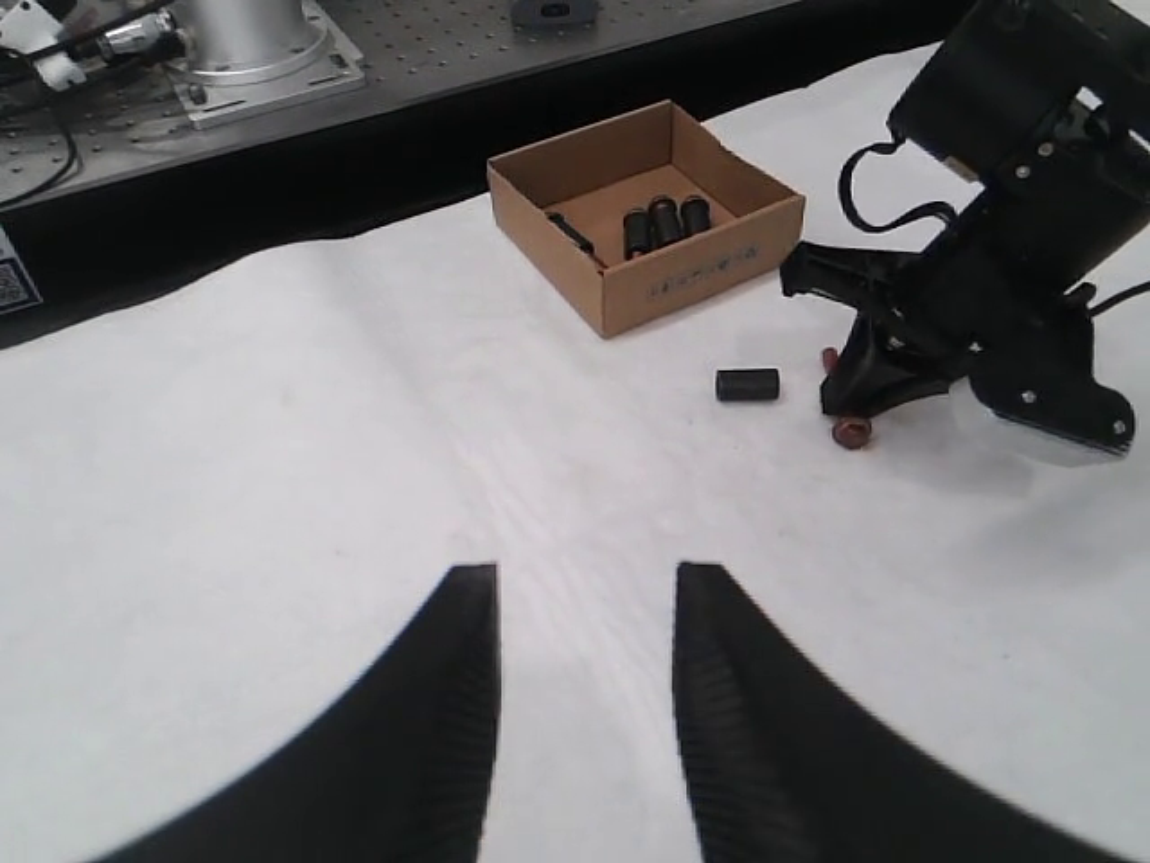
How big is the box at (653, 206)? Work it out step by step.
Real span ≈ 15.5 cm
Opposite edges: (529, 256), (753, 167)
Span in pixels = √((753 - 529)² + (256 - 167)²) = 241 px
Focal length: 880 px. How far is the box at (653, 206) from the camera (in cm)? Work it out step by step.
Distance from the camera = focal length · real span / span in pixels = 880 · 15.5 / 241 = 56.6 cm
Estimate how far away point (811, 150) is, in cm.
66.0
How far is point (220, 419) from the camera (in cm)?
48.3
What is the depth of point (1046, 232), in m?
0.339
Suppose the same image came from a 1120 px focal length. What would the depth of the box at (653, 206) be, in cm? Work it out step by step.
Distance from the camera = focal length · real span / span in pixels = 1120 · 15.5 / 241 = 72.0 cm
